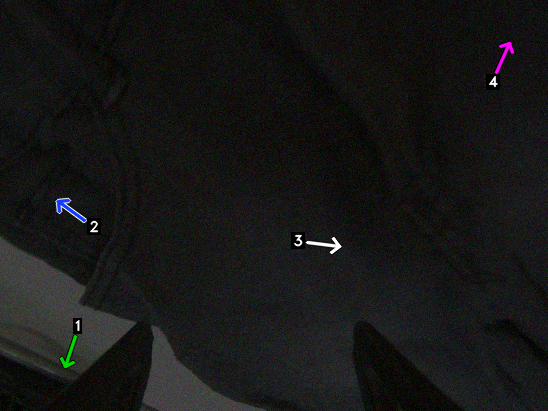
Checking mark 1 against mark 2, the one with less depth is mark 2.
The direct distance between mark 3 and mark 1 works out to 0.23 m.
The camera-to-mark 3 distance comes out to 0.12 m.
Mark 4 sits 0.10 m from the camera.
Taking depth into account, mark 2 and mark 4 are 0.19 m apart.
